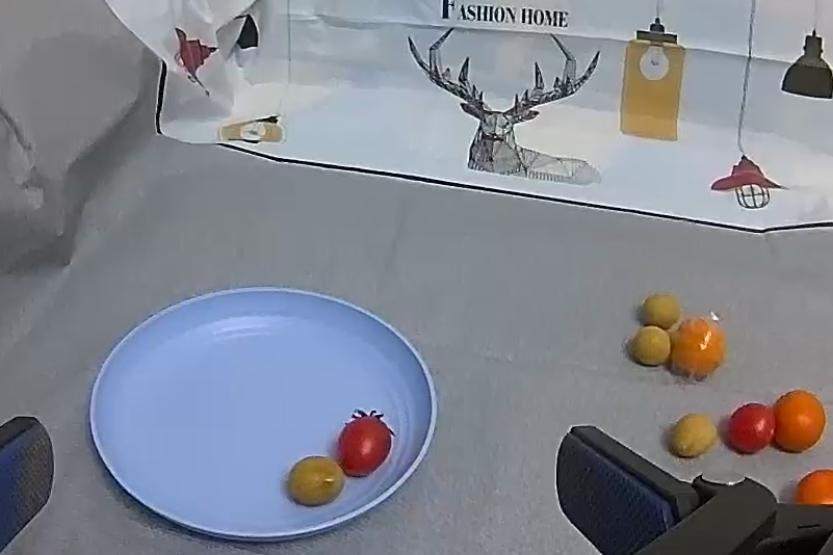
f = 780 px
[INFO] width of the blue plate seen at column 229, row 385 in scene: 196mm
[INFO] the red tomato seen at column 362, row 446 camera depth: 405mm
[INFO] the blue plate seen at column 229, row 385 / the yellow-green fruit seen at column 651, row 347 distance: 275mm
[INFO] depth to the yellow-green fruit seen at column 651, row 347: 477mm
